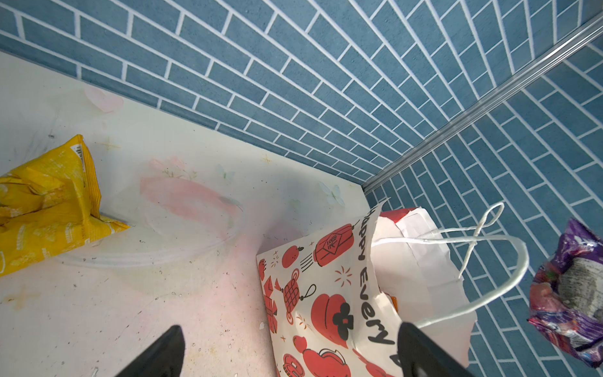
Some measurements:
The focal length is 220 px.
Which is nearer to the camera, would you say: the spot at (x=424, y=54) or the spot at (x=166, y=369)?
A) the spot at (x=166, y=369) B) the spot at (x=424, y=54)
A) the spot at (x=166, y=369)
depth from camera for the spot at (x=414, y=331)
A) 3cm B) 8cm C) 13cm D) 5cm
B) 8cm
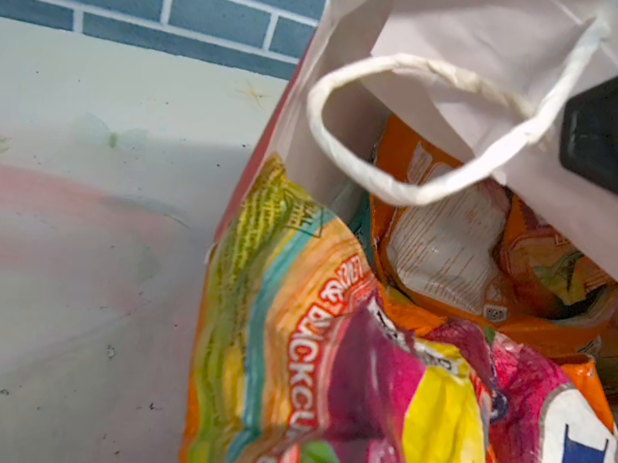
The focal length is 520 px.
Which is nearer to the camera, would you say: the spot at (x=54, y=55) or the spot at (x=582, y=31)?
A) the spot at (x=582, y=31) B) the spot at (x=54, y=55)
A) the spot at (x=582, y=31)
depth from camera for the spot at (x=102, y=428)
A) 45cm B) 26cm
B) 26cm
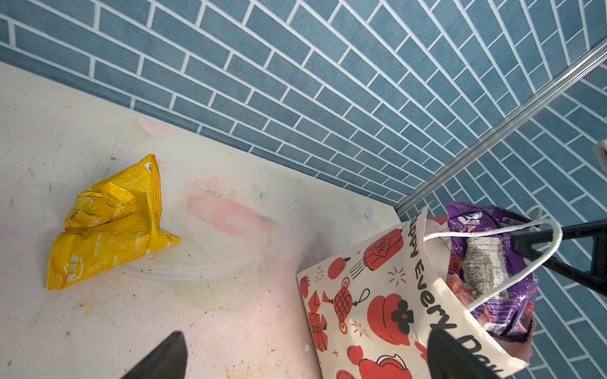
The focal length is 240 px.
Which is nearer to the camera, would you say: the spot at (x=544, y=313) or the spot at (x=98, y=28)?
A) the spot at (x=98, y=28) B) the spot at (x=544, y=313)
A) the spot at (x=98, y=28)
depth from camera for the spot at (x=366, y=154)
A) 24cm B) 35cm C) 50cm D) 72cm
D) 72cm
